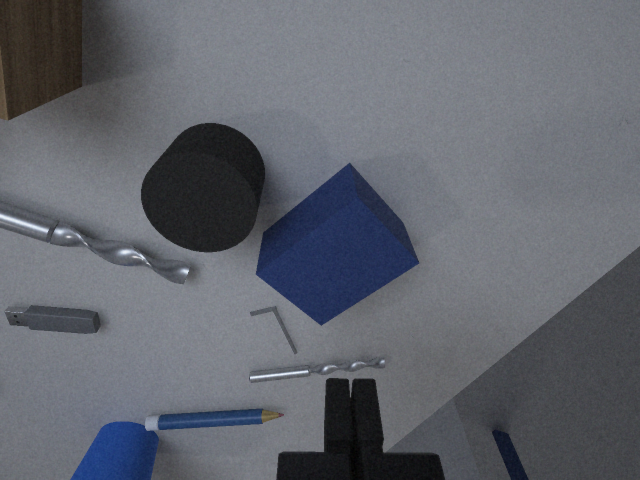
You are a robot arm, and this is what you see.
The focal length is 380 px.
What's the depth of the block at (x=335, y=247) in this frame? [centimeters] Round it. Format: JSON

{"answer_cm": 17}

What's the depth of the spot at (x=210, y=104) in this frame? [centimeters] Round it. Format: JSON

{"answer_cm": 17}

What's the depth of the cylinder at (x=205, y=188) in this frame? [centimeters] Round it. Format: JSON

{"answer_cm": 15}

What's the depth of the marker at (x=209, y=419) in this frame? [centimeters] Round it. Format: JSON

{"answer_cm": 29}

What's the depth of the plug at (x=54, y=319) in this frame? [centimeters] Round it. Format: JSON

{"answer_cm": 23}

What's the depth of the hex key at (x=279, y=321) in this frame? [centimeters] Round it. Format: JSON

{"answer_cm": 24}

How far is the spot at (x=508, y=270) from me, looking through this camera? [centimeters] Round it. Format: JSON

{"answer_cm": 23}

